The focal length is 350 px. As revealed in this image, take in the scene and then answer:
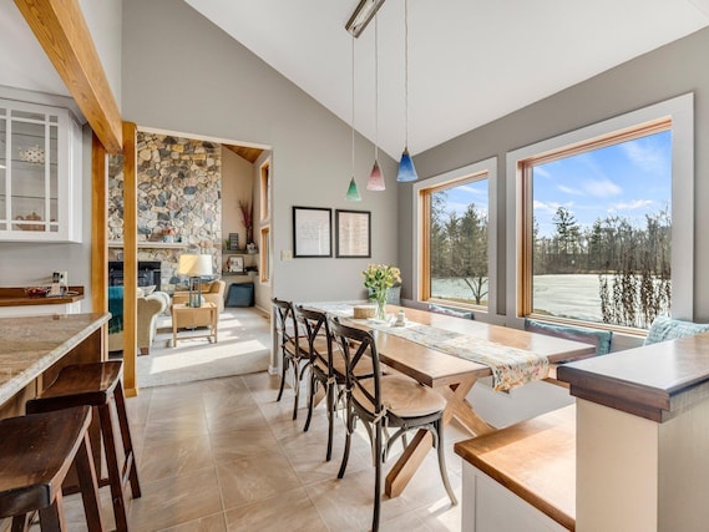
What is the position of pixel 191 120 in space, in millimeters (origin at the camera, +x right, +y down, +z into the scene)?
(-1561, -1394, 3332)

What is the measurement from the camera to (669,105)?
204cm

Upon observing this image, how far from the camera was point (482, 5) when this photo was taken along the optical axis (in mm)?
2310

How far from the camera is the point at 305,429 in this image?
242cm

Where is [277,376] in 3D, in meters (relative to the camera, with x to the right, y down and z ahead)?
(-0.79, 1.13, 3.55)

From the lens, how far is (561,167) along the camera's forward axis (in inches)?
109

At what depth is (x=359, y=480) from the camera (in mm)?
1882

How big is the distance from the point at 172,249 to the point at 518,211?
6.92 metres

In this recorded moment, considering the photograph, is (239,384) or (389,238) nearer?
(239,384)

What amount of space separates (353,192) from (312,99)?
172 centimetres

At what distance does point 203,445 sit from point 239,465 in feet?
1.24

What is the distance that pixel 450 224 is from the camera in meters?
3.89

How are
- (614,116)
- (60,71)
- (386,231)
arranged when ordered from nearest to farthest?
1. (60,71)
2. (614,116)
3. (386,231)

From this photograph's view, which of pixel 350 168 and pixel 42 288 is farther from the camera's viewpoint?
pixel 350 168

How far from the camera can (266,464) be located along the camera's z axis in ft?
6.64

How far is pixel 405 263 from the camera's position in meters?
4.36

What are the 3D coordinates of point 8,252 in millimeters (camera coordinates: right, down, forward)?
(-2724, -108, 2748)

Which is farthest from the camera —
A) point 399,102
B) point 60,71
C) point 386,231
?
point 386,231

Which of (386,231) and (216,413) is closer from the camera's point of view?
(216,413)

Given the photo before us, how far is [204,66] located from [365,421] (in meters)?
3.54

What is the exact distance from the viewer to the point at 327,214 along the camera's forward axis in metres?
3.98

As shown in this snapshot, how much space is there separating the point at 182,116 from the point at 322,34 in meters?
1.50

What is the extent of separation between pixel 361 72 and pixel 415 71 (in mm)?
578
